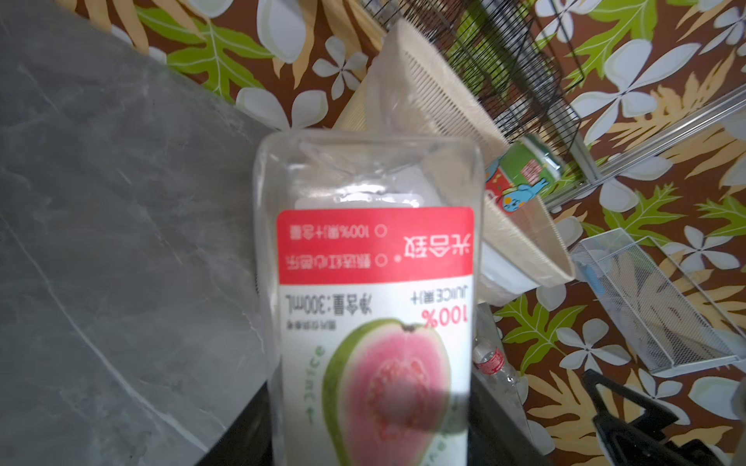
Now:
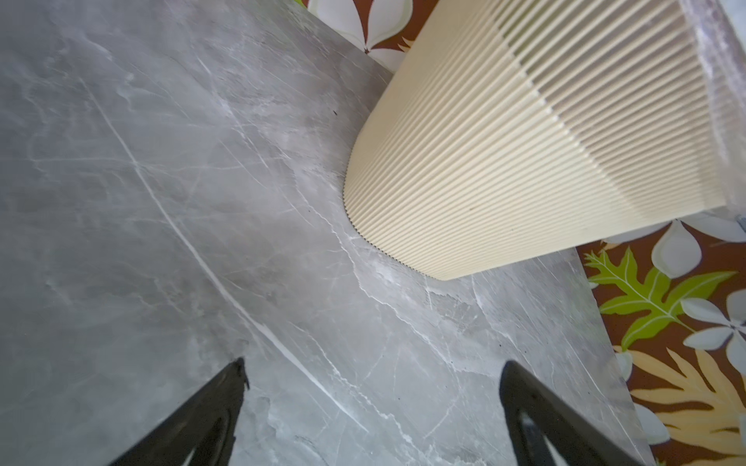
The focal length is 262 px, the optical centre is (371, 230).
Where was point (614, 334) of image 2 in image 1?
[514, 361]
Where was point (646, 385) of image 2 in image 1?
[537, 404]
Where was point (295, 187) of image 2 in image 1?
[209, 278]
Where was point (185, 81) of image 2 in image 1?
[104, 195]
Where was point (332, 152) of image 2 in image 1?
[248, 238]
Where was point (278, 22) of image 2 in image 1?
[203, 123]
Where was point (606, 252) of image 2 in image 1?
hidden
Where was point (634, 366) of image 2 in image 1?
[529, 388]
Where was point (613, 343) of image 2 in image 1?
[515, 368]
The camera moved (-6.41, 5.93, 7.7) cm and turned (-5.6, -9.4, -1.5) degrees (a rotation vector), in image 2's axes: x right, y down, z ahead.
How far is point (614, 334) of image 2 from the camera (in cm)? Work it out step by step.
Match in image 1: (514, 361)
Lens distortion: small, but non-square pixels can throw off triangulation
Depth ≈ 64.9 cm
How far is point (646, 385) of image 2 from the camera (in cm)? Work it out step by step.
Match in image 1: (537, 404)
Lens distortion: small, but non-square pixels can throw off triangulation
Depth ≈ 57.9 cm
